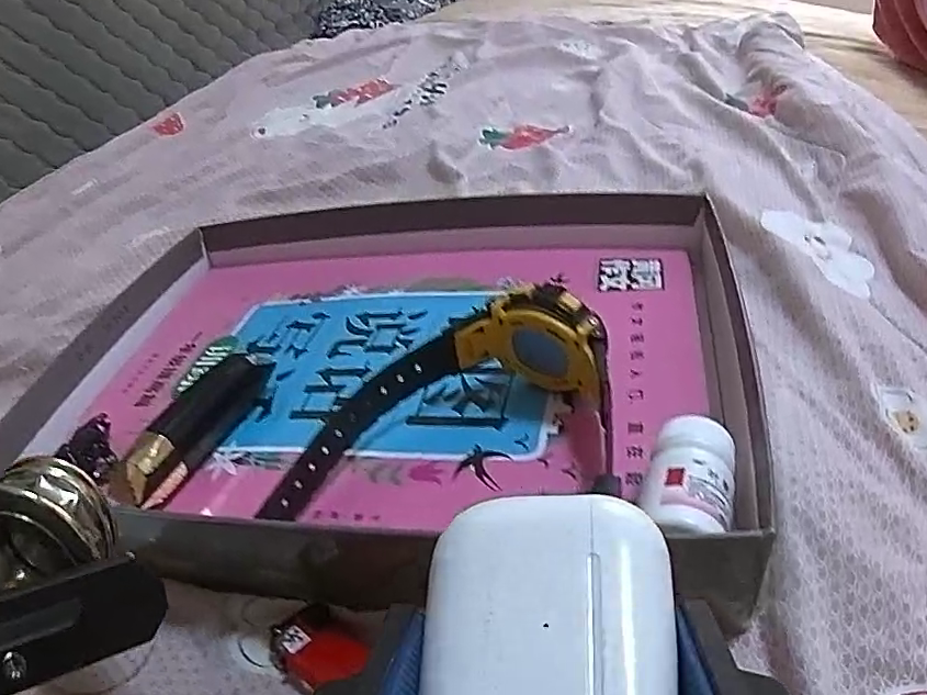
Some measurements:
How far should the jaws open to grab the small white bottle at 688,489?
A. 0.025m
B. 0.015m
A.
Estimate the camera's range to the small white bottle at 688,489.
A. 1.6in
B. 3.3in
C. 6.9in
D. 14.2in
C.
